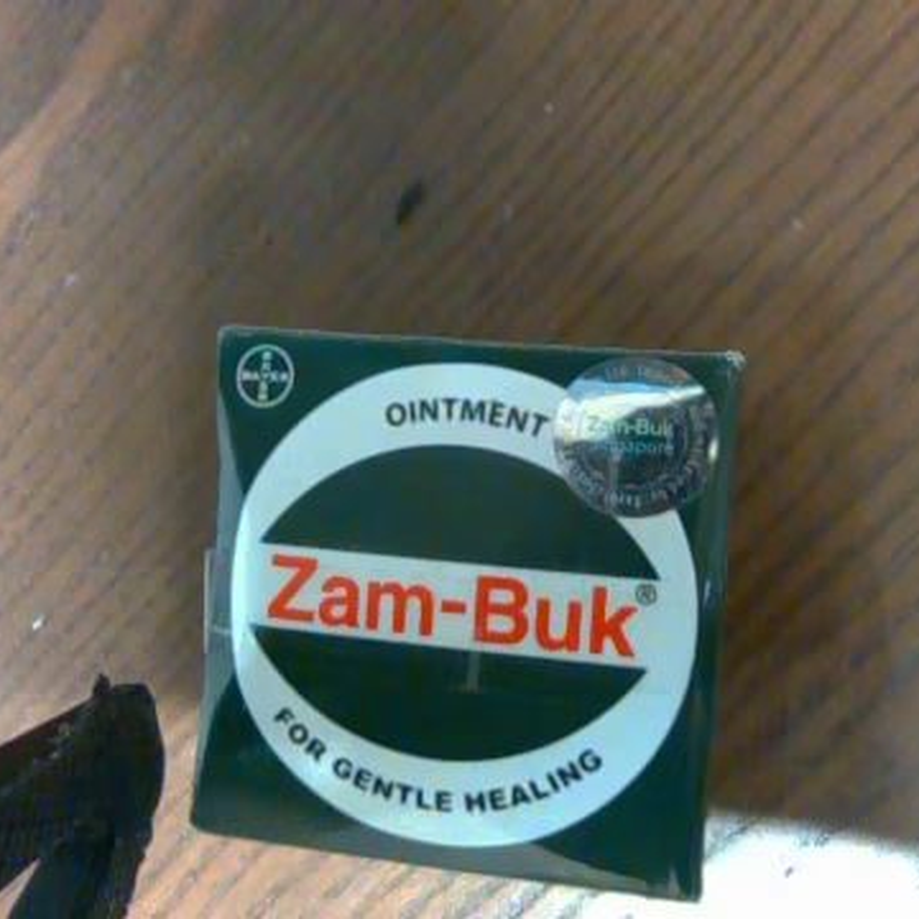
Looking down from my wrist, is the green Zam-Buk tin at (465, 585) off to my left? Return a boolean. true
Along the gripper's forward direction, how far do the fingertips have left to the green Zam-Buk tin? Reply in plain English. 0.7 centimetres.
